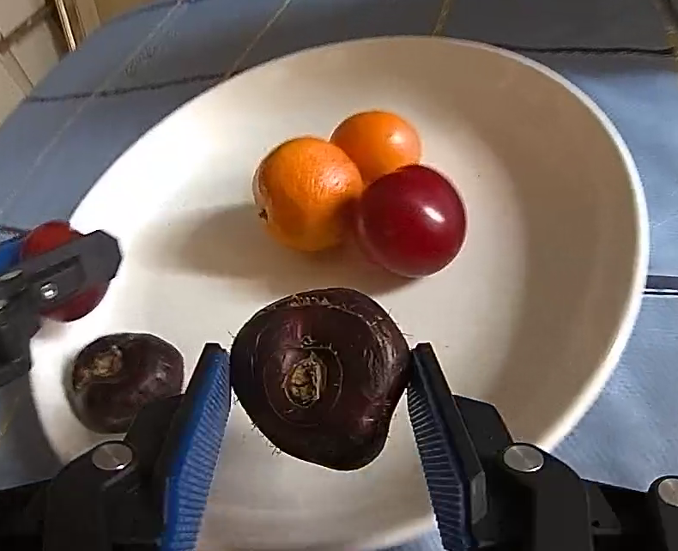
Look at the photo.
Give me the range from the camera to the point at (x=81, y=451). 166 millimetres
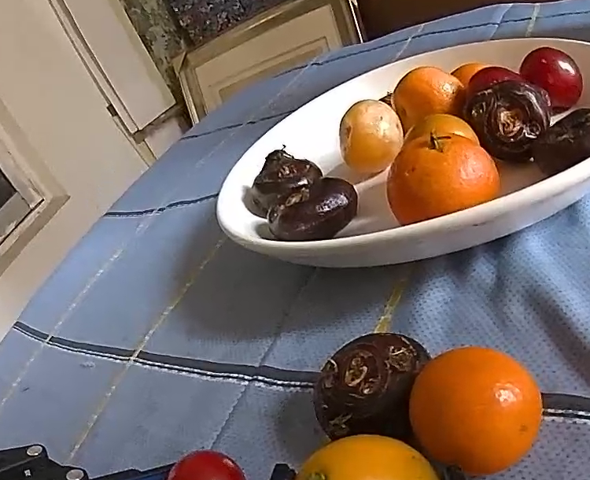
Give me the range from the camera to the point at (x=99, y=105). 1402 millimetres
